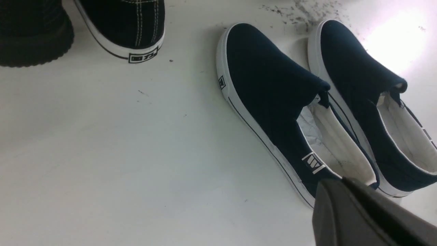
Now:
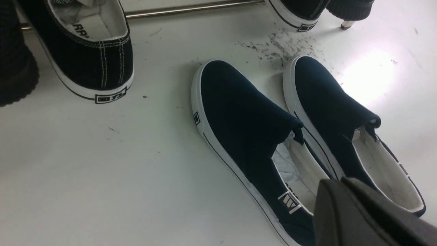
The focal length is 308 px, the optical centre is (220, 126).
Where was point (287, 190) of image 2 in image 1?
[312, 151]
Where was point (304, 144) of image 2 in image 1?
[329, 107]
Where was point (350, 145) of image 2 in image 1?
[375, 110]
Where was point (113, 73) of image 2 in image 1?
[148, 31]
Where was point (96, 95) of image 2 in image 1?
[130, 54]
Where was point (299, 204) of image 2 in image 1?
[324, 164]
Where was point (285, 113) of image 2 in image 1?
[311, 76]
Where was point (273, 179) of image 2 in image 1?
[298, 141]
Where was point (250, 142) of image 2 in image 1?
[276, 105]
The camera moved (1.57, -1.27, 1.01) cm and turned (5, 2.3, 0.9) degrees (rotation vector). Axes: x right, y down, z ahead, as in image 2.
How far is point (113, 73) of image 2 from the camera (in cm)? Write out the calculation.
In image 1: (148, 31)
Lens distortion: small
Corrected for the turn = (148, 31) rotated by (-5, -2.3, -0.9) degrees = (135, 60)
Shift in x = 135 - 113 = 22 px
Pixels from centre = 135 - 220 = -85 px
Depth = (focal length × move right - pixels from centre × move ahead) / shift = (308 × 1.57 - (-85) × 1.01) / 22 = (483.56 - (-85.85)) / 22 = 569.41 / 22 = 25.9 cm
